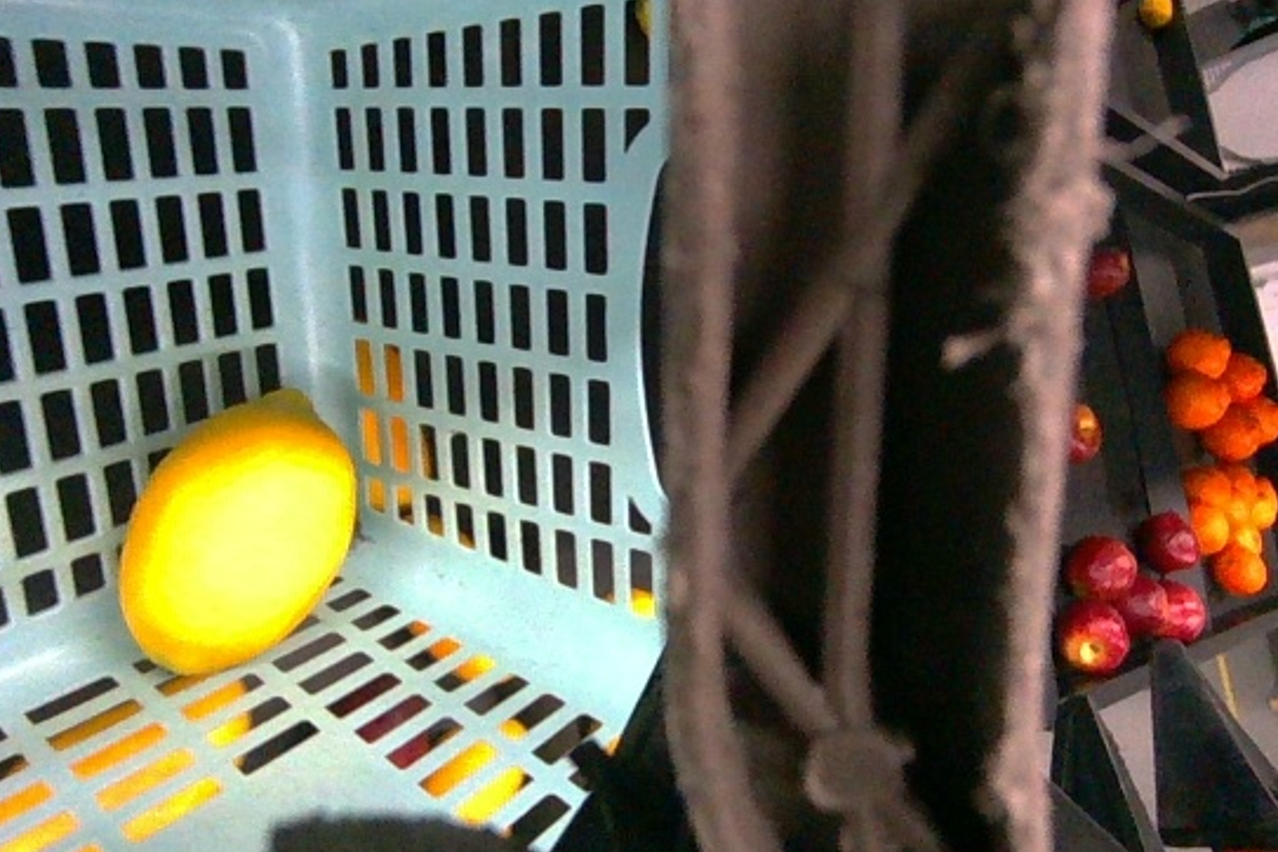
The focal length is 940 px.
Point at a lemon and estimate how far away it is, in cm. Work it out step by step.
Location: (243, 523)
Endpoints: (162, 461), (310, 609)
Span in the image = √((310 - 162)² + (609 - 461)²) = 209 px
Physical span ≈ 6.4 cm
Distance = focal length × physical span / span in the image = 940 × 6.4 / 209 = 28.8 cm
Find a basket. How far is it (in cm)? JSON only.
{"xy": [300, 60], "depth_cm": 31.0}
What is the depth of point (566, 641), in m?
0.305
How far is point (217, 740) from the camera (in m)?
0.265
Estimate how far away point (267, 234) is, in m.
0.317
